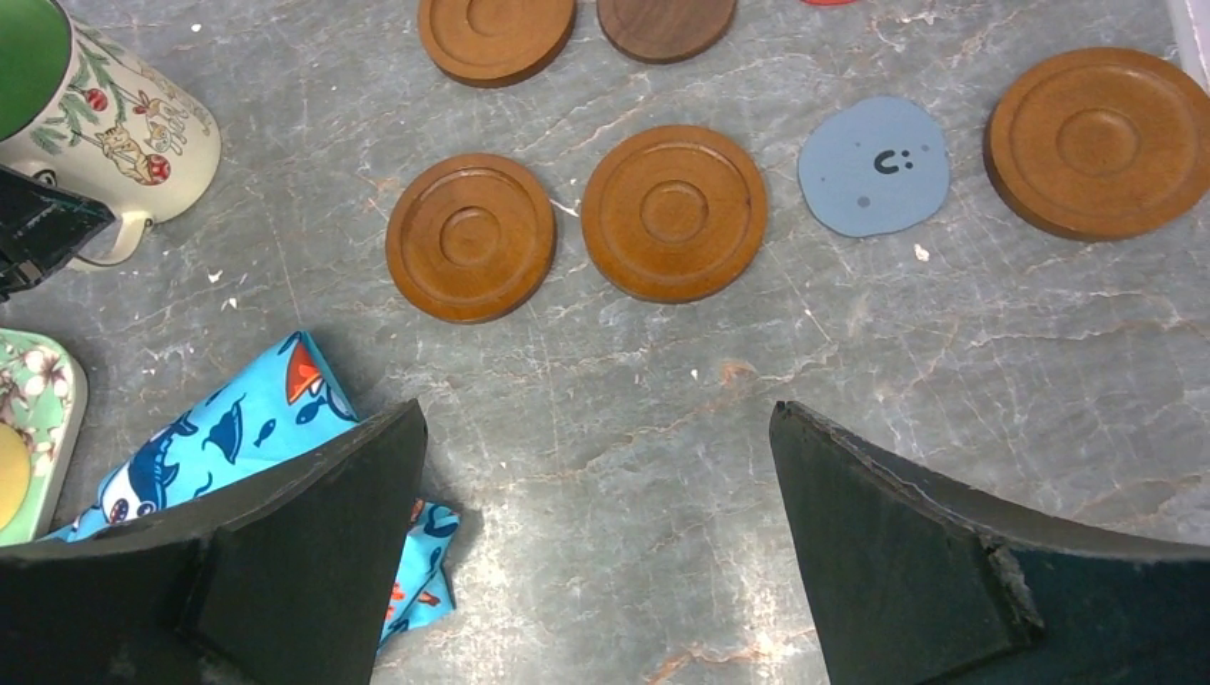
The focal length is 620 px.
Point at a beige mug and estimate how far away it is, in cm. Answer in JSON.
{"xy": [119, 143], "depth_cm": 36.6}
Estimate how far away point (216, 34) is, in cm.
45.9
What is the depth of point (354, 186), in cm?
41.4
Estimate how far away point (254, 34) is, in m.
0.453
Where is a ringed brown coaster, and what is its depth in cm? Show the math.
Pixel: (473, 217)
Edge pixels: (387, 239), (555, 239)
Span in the image = 555 − 387 = 168 px
Actual span ≈ 10.9 cm
Distance = focal length × actual span / span in the image = 620 × 10.9 / 168 = 40.2 cm
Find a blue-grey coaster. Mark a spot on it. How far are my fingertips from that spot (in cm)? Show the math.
Where the fingertips would meet: at (595, 414), depth ≈ 15.0 cm
Blue-grey coaster: at (875, 160), depth ≈ 35.7 cm
Ahead = object depth − fingertip depth = 35.7 − 15.0 = 20.7 cm
Right of the fingertips ≈ 16.0 cm
Down from the fingertips ≈ -12.4 cm
Distance = √(ahead² + right² + down²) = √(20.7² + 16.0² + (-12.4)²) = 29.0 cm
